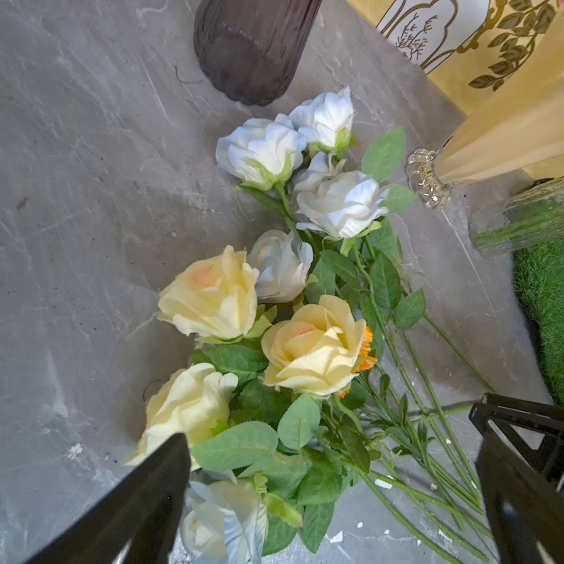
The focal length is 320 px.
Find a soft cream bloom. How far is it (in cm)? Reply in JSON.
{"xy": [209, 302], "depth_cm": 19.8}
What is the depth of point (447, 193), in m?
0.479
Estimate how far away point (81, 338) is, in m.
0.230
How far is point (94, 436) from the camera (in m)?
0.224
